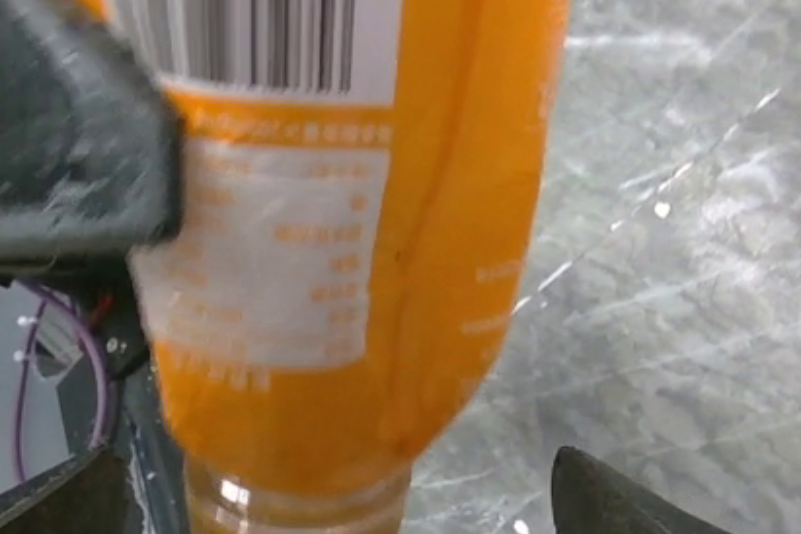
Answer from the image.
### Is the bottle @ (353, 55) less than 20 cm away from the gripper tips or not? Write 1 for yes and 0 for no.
1

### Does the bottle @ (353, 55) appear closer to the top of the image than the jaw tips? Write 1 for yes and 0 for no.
1

